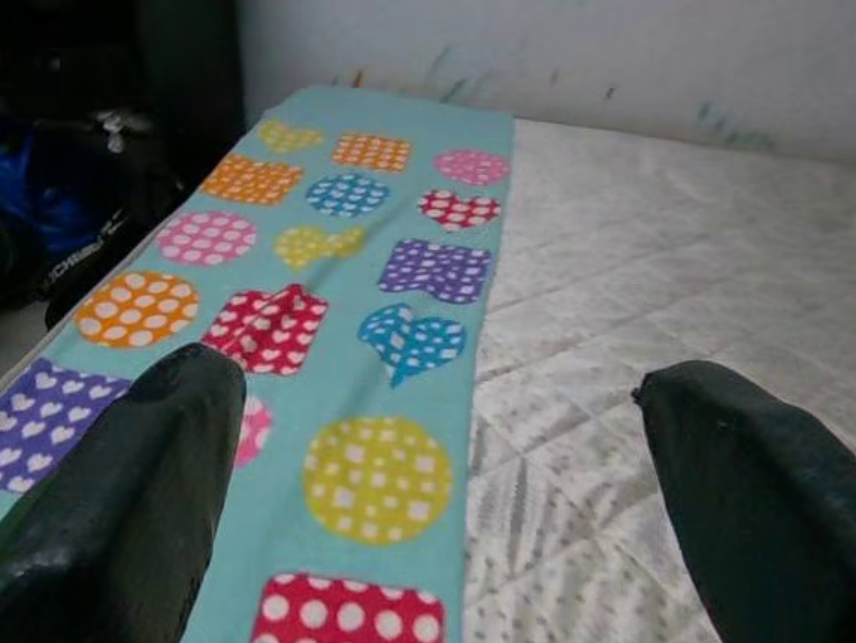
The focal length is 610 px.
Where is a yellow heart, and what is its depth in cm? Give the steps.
Position in the image: (283, 138)
Edge pixels: (258, 132), (315, 146)
Size in pixels = sqrt((315 - 258)^2 + (146 - 132)^2) = 59 px
Actual size: about 10.7 cm
Depth = focal length * actual size / size in pixels = 610 * 10.7 / 59 = 110.6 cm
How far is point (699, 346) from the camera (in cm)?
72.3
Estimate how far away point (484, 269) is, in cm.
81.6
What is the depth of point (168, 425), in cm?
7.1
